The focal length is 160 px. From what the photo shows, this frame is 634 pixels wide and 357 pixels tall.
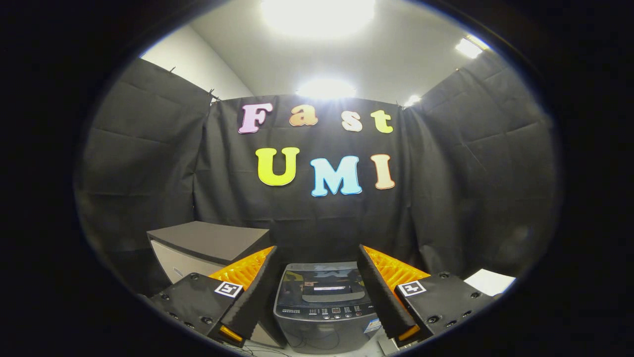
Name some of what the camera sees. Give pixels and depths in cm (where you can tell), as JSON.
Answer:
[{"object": "cabinet", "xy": [207, 247], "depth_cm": 32.4}, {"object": "grey top-loading washing machine", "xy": [324, 308]}]

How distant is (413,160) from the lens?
3.649 ft

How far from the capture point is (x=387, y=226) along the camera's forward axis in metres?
1.086

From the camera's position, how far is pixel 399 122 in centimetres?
124.2

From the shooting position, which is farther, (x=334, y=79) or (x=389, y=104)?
(x=334, y=79)

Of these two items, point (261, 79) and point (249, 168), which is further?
point (261, 79)

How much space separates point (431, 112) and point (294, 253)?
5.306 feet

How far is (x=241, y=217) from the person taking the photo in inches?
40.41

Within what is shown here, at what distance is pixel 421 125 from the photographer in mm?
1054

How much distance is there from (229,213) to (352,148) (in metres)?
1.039

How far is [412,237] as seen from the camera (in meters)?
1.038

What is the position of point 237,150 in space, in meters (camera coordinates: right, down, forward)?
(-0.622, -0.293, 1.063)

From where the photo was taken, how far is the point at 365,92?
2.392m

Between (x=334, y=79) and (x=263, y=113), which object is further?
(x=334, y=79)

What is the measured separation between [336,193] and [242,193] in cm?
65.3

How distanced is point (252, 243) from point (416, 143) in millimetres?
1317

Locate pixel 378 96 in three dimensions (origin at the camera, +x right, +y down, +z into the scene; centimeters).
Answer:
(106.7, -190.0, 247.1)

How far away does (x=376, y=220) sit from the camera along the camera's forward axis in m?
1.091
